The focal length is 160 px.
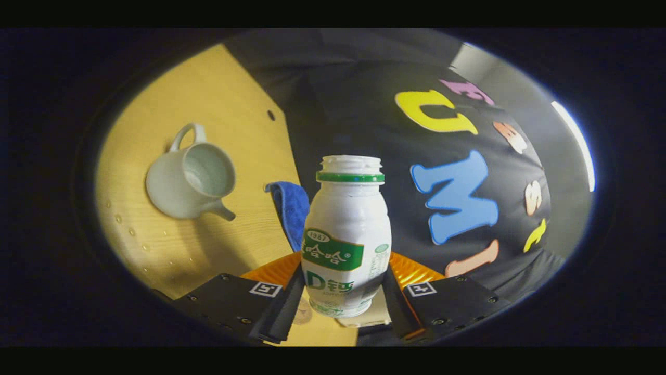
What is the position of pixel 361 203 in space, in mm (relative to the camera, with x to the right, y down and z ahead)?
(15, 2, 87)

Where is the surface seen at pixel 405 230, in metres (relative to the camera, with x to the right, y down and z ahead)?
(0.231, 0.113, 0.461)

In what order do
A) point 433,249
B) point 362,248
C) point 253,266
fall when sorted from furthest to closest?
point 433,249 > point 253,266 > point 362,248

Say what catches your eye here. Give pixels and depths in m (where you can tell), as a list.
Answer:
- wooden table (124, 218)
- small round wooden coaster (302, 315)
- pale teapot (189, 180)
- white bottle (346, 234): 0.083 m
- blue cloth (291, 205)

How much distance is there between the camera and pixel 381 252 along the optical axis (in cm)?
9.3

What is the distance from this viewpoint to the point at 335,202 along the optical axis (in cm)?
8.7

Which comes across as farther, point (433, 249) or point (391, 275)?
point (433, 249)

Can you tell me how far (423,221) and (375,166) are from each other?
0.464m

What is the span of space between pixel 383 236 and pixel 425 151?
1.667ft

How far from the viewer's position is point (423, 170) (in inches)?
17.77

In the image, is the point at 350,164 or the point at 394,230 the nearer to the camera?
the point at 350,164

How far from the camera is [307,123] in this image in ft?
1.803

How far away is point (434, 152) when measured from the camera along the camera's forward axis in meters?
0.443

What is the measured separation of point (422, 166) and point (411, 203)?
148mm

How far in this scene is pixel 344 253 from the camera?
0.277ft

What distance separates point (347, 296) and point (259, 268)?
0.071m

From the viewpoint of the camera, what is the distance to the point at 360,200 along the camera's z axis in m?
0.087

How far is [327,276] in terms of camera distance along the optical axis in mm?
92
